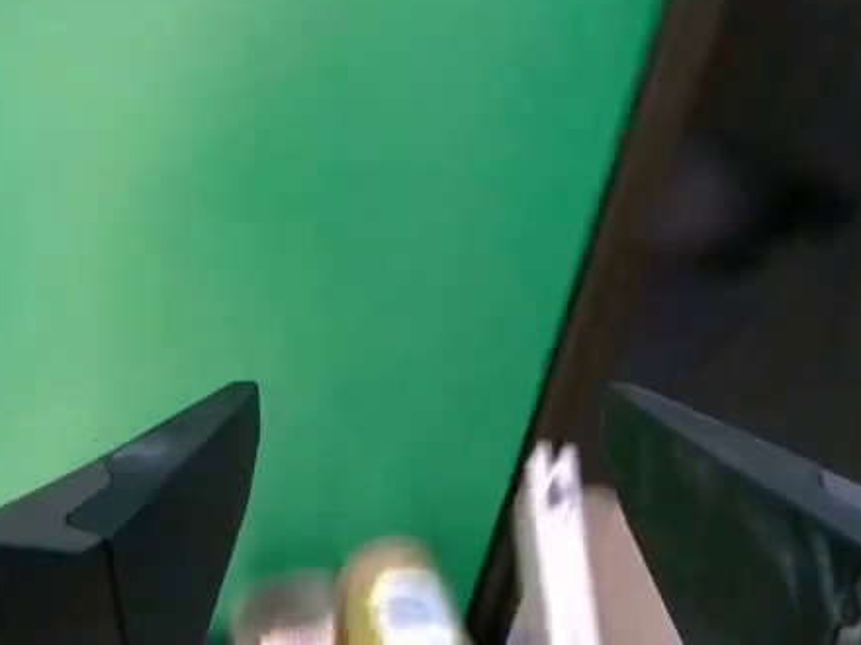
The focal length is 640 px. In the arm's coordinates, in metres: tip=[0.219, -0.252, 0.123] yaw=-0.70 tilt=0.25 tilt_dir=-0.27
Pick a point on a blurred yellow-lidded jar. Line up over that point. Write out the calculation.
Blurred yellow-lidded jar: pixel (394, 597)
Going straight down, the gripper lands at: (303, 267)
Error right in the picture ≈ 0.027 m
Error up in the picture ≈ -0.124 m
Picture right, in the arm's axes = (cos(yaw), sin(yaw)) = (cos(-0.70), sin(-0.70)) = (0.765, -0.644)
Picture up, in the arm's axes = (-sin(yaw), cos(yaw)) = (0.644, 0.765)
Move = error right × picture right + error up × picture up = 0.027 × (0.765, -0.644) + (-0.124) × (0.644, 0.765) = (-0.059, -0.112) m
Goal = tip + move = (0.219, -0.252) + (-0.059, -0.112) = (0.160, -0.364) m
Distance to move = √((-0.059)² + (-0.112)²) = 0.127 m
Lined up before moving (within 0.02 m)? 0.127 ≥ 0.02, so no
